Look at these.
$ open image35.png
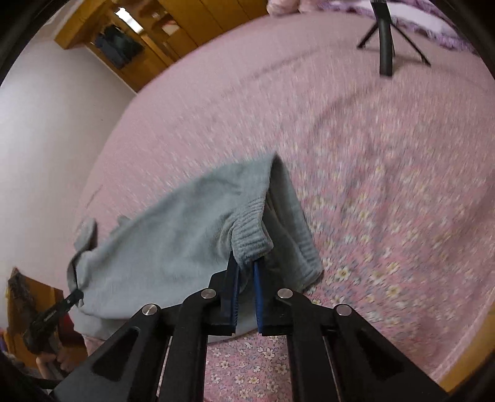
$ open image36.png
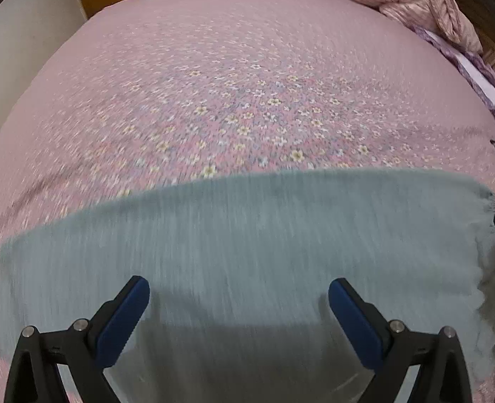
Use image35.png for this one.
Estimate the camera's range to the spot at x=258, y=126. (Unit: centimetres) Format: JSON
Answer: {"answer_cm": 21.1}
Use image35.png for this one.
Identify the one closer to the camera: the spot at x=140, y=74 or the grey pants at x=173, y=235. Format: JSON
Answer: {"answer": "grey pants at x=173, y=235"}
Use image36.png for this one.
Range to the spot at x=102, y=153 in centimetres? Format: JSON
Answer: {"answer_cm": 16.2}
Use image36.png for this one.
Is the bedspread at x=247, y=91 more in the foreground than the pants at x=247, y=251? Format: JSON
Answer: {"answer": false}
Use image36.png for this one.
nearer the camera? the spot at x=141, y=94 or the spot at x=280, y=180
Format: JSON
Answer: {"answer": "spot at x=280, y=180"}
